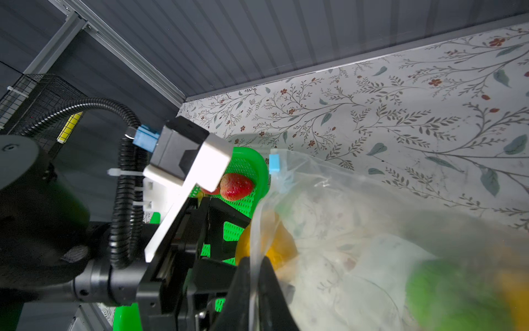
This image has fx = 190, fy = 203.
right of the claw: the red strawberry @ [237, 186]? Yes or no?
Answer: No
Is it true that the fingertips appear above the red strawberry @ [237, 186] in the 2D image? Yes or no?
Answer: No
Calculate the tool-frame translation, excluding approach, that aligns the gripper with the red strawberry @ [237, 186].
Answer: 3.3 cm left / 13.6 cm down
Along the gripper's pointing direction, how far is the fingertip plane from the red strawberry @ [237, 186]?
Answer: Approx. 27.1 cm
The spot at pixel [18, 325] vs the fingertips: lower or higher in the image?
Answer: Lower
